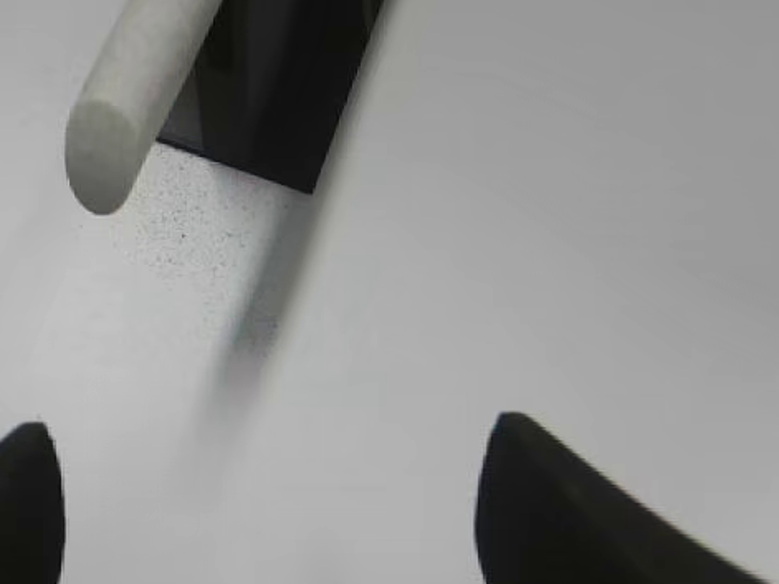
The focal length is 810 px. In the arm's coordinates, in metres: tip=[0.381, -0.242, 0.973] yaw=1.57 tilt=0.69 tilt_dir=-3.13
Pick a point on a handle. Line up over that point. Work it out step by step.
Handle: at (151, 50)
Where the gripper would land: (276, 514)
Gap right in the image ~ -0.028 m
Gap up in the image ~ 0.103 m
Image right, in the arm's axes = (cos(yaw), sin(yaw)) = (cos(1.57), sin(1.57)) = (0.001, 1.000)
Image up, in the arm's axes = (-sin(yaw), cos(yaw)) = (-1.000, 0.001)
Move = gap right * image right + gap up * image up = -0.028 * (0.001, 1.000) + 0.103 * (-1.000, 0.001) = (-0.103, -0.028) m
New position = tip + move = (0.381, -0.242) + (-0.103, -0.028) = (0.278, -0.270) m
Distance to move = sqrt((-0.103)**2 + (-0.028)**2) = 0.107 m
Lined up already (within 0.02 m)? 0.107 >= 0.02, so no
